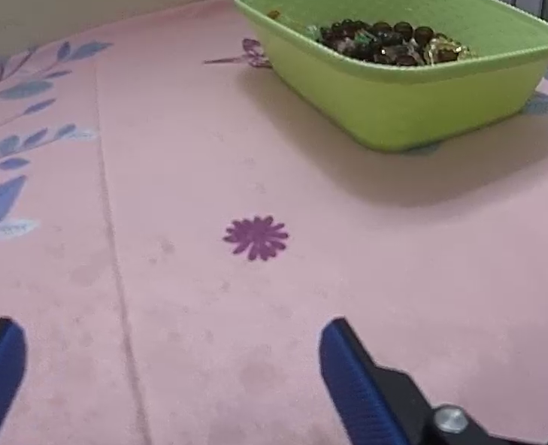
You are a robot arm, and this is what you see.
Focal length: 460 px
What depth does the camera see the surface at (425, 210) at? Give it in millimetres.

About 204 millimetres from the camera.

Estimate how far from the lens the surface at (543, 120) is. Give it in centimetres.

Depth: 26.1 centimetres.

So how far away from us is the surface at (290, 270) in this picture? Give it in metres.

It's about 0.180 metres away.

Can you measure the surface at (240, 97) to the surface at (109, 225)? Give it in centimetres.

It's about 13.1 centimetres.

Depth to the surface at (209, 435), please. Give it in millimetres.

It's about 131 millimetres away.

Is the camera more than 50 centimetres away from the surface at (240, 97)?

no

